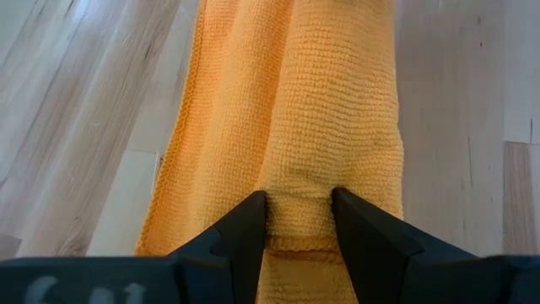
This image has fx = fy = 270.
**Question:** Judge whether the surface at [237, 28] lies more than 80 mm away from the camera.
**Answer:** Yes.

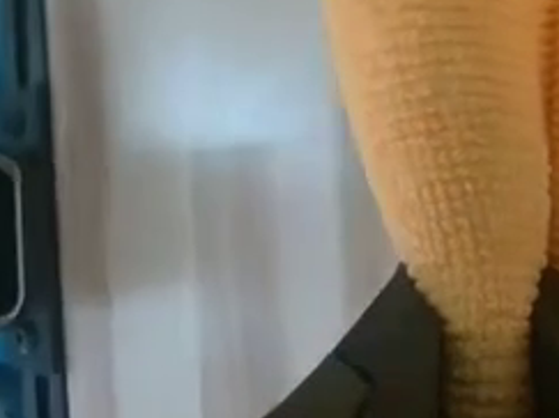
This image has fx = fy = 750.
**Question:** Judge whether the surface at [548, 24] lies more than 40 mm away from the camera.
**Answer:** Yes.

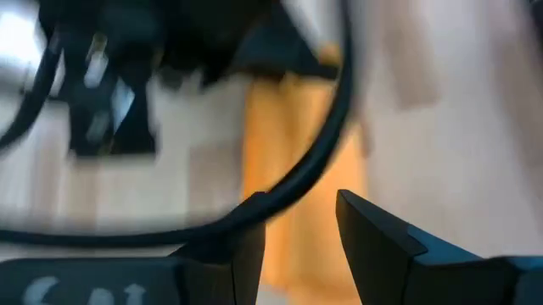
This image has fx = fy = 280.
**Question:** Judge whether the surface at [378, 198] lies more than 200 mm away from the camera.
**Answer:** No.

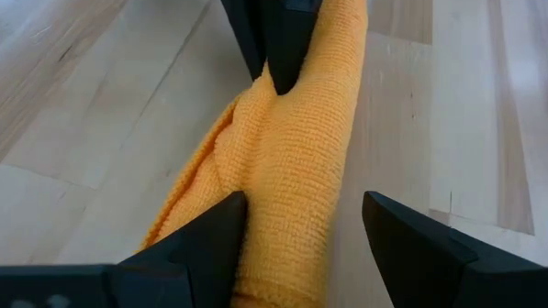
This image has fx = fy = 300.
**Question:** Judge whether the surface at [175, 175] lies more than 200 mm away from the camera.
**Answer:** No.

